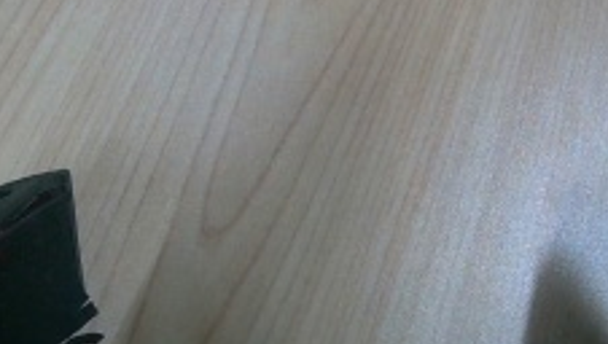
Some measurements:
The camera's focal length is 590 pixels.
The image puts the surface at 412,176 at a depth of eleven centimetres.
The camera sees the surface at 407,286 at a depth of eleven centimetres.
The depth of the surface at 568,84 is twelve centimetres.
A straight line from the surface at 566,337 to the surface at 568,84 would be five centimetres long.
